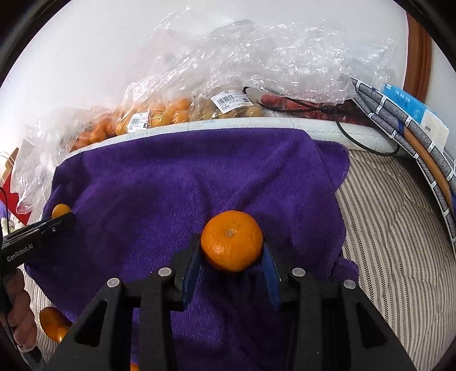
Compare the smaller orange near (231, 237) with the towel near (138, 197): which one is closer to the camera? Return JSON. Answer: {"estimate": "smaller orange"}
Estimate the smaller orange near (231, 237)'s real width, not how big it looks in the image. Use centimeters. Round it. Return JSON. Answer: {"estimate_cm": 4}
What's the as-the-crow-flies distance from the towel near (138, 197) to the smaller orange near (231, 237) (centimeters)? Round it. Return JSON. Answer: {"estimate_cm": 12}
